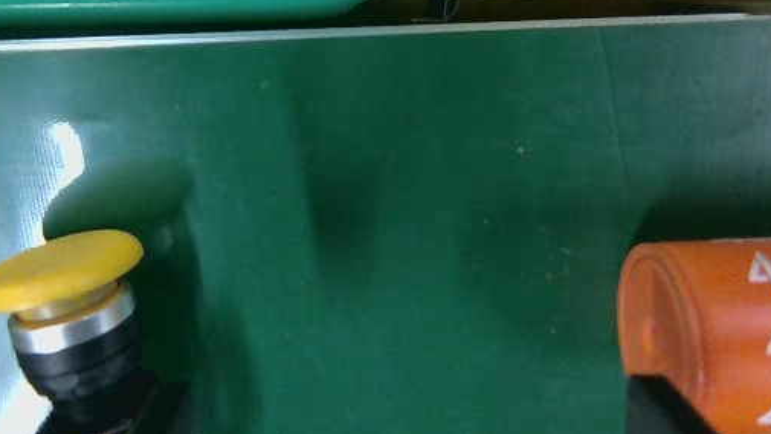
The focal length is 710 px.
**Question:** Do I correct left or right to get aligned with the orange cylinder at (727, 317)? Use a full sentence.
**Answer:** To reach the orange cylinder at (727, 317), the hand has to go right.

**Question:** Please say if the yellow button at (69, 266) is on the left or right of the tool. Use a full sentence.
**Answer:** In this image, the yellow button at (69, 266) sits on the gripper's left.

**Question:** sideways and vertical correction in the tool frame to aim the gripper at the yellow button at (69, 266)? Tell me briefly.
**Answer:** Move 7.7cm left and 2.7cm up.

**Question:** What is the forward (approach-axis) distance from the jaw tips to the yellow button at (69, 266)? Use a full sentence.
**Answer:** Moving straight along its axis, the tool tip reaches the level of the yellow button at (69, 266) after 0.7cm.

